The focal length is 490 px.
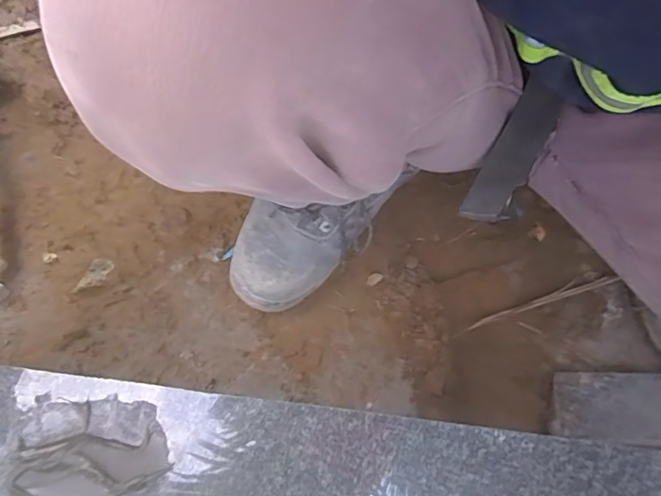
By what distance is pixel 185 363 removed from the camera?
51.4cm

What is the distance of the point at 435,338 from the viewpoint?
518 mm

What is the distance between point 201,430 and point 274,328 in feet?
0.517

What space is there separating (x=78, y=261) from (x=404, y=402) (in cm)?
40.5

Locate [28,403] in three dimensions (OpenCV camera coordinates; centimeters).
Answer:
(-24.7, 12.7, 40.3)

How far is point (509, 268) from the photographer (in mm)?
566

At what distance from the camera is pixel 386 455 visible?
390mm

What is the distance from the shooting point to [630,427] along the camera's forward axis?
482 mm

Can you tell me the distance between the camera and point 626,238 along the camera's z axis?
32.8cm

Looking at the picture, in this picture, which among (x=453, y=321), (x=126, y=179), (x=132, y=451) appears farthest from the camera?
(x=126, y=179)

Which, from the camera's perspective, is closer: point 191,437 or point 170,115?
point 170,115

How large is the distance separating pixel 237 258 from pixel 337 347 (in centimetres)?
14.2

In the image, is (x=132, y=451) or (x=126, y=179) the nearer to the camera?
(x=132, y=451)

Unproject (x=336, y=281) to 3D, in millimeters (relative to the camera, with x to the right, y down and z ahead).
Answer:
(7, 38, 559)

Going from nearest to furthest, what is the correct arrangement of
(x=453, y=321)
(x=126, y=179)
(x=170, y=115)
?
(x=170, y=115)
(x=453, y=321)
(x=126, y=179)

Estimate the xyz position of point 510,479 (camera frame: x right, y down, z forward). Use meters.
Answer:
(0.140, 0.180, 0.384)

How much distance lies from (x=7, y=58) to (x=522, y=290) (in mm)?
803

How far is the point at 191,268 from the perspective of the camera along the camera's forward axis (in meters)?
0.563

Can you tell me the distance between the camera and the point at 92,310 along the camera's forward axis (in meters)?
0.550

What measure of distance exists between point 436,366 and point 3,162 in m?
0.625

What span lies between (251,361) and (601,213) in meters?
0.350

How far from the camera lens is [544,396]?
507mm

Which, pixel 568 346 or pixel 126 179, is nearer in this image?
pixel 568 346
